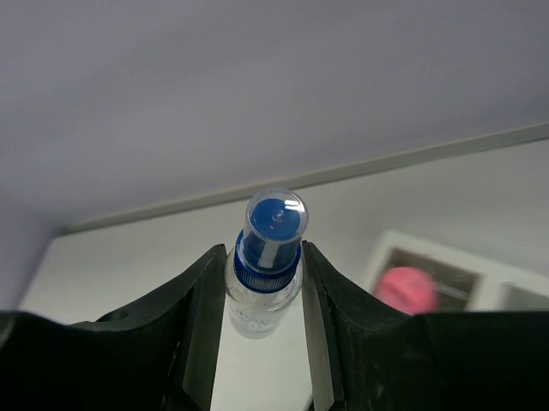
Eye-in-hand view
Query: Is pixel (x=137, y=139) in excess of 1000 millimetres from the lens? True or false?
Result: False
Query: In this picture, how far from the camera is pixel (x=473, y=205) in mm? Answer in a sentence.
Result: Pixel (x=473, y=205) is at a depth of 432 millimetres.
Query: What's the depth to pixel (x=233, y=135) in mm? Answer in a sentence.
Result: The range from the camera to pixel (x=233, y=135) is 543 millimetres.
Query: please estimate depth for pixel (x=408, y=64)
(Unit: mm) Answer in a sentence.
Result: The distance between the lens and pixel (x=408, y=64) is 413 millimetres.
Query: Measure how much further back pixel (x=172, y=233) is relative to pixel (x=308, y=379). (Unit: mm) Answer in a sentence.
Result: Pixel (x=172, y=233) is farther from the camera than pixel (x=308, y=379) by 248 millimetres.
